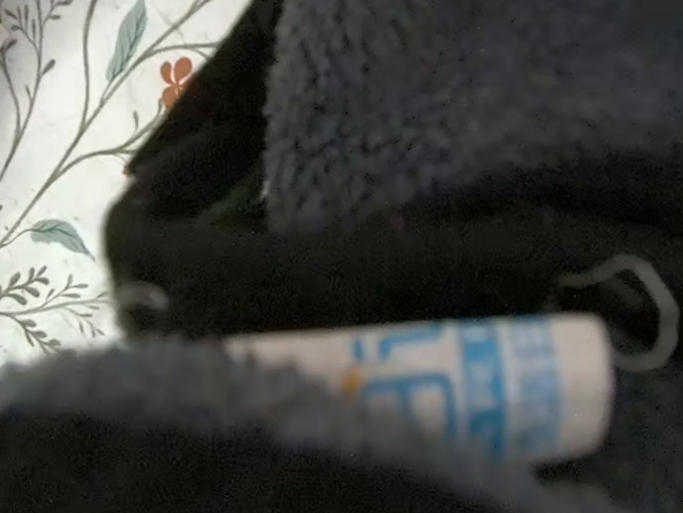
Depth check: which is nearer the camera, the surface at (208,25) or the surface at (90,328)? -> the surface at (208,25)
Which is the far one, the surface at (225,26) or the surface at (87,320)? -> the surface at (87,320)
What's the range from the camera to the surface at (49,342)? (in centimeters) -> 25.7 centimeters
Is the camera more than 10 centimeters away from the surface at (39,276)? -> yes
